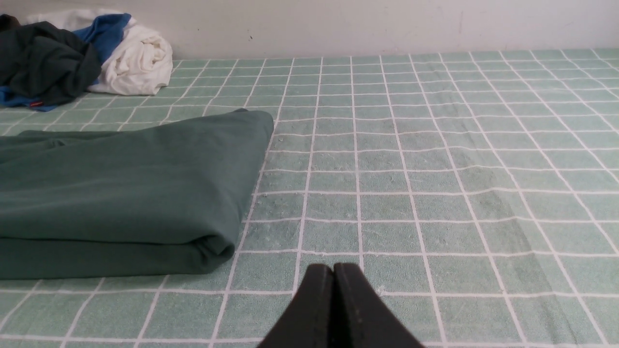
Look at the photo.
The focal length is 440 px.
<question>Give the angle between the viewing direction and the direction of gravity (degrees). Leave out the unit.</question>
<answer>57</answer>
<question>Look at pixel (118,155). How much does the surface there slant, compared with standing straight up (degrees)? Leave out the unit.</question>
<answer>81</answer>
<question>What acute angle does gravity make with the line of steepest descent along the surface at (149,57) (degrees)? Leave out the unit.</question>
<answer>39</answer>
